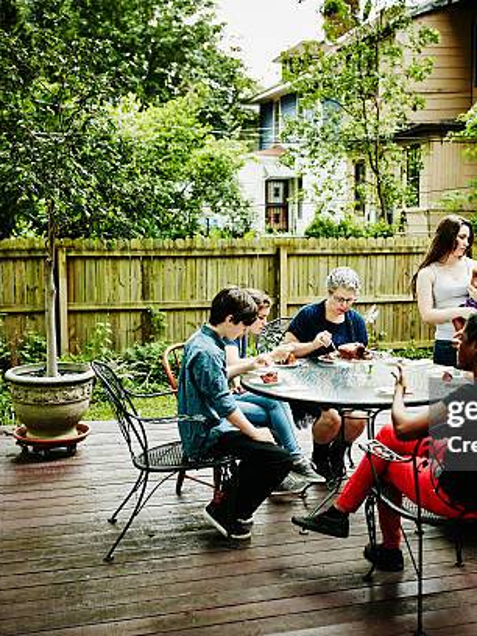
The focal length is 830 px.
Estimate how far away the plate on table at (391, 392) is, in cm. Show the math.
Opposite edges: (375, 391), (414, 391)
Physical size ~ 19.5 cm
Size in the image = 414 - 375 = 39 px
Depth = focal length * physical size / size in the image = 830 * 19.5 / 39 = 415.0 cm
